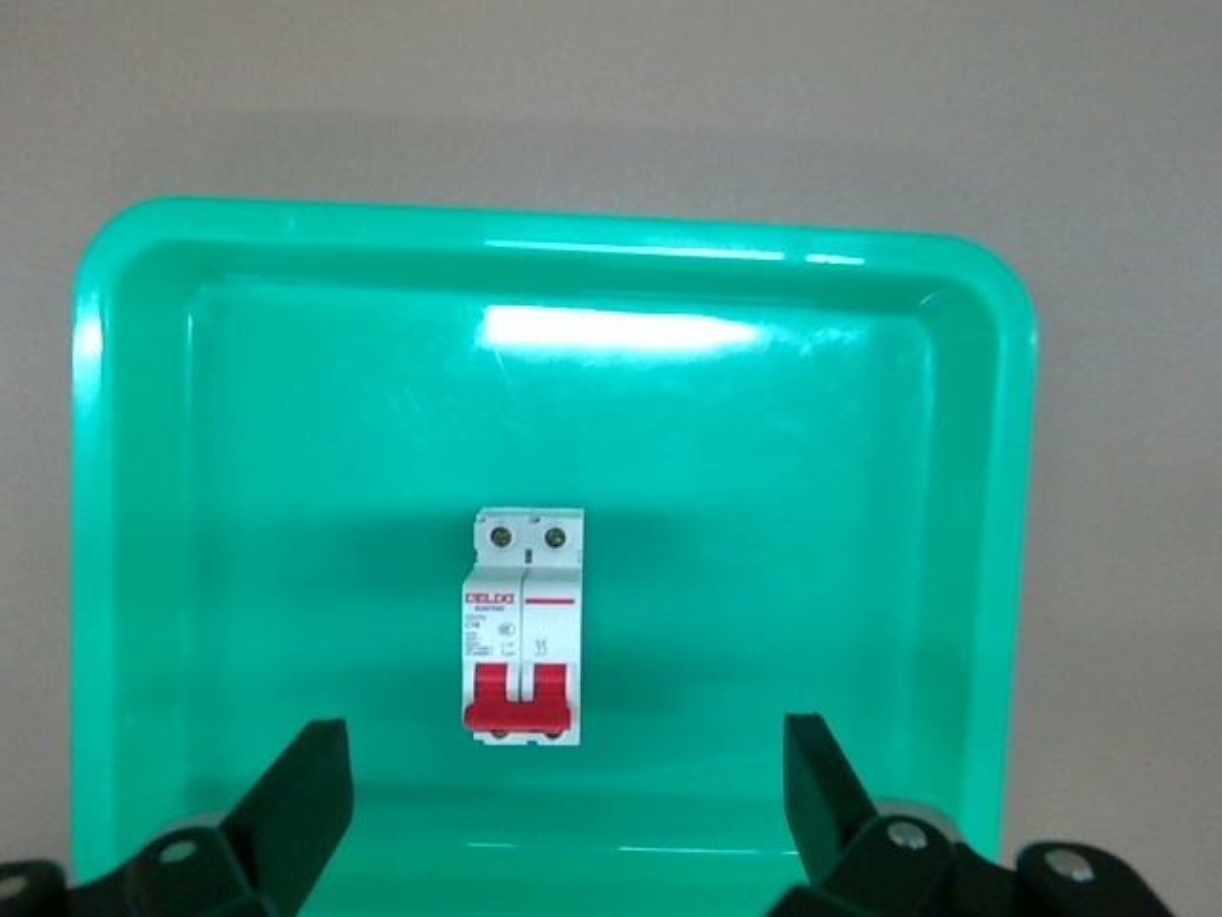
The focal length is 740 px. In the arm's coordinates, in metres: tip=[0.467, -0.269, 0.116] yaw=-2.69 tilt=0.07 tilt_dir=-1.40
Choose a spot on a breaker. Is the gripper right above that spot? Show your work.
Breaker: at (524, 583)
Going straight down, the gripper lands at: (574, 646)
Error right in the image ~ -0.015 m
Error up in the image ~ 0.019 m
Image right, in the arm's axes = (cos(yaw), sin(yaw)) = (cos(-2.69), sin(-2.69)) = (-0.900, -0.436)
Image up, in the arm's axes = (-sin(yaw), cos(yaw)) = (0.436, -0.900)
Move = error right * image right + error up * image up = -0.015 * (-0.900, -0.436) + 0.019 * (0.436, -0.900) = (0.022, -0.011) m
Target = tip + move = (0.467, -0.269) + (0.022, -0.011) = (0.489, -0.280) m
Distance to move = sqrt(0.022**2 + (-0.011)**2) = 0.025 m
Lined up (within 0.02 m)? 0.025 >= 0.02, so no
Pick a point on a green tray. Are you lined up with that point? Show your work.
Green tray: at (778, 415)
Going straight down, the gripper lands at: (574, 646)
Error right in the image ~ 0.077 m
Error up in the image ~ 0.070 m
Image right, in the arm's axes = (cos(yaw), sin(yaw)) = (cos(-2.69), sin(-2.69)) = (-0.900, -0.436)
Image up, in the arm's axes = (-sin(yaw), cos(yaw)) = (0.436, -0.900)
Move = error right * image right + error up * image up = 0.077 * (-0.900, -0.436) + 0.070 * (0.436, -0.900) = (-0.039, -0.097) m
Target = tip + move = (0.467, -0.269) + (-0.039, -0.097) = (0.428, -0.366) m
Distance to move = sqrt((-0.039)**2 + (-0.097)**2) = 0.105 m
Lined up (within 0.02 m)? 0.105 >= 0.02, so no
